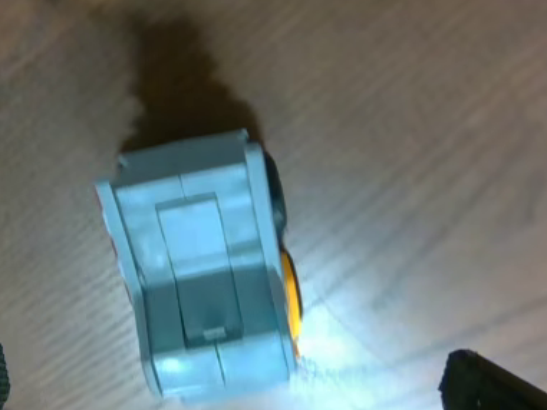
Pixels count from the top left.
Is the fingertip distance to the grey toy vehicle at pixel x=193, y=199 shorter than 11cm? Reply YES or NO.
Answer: YES.
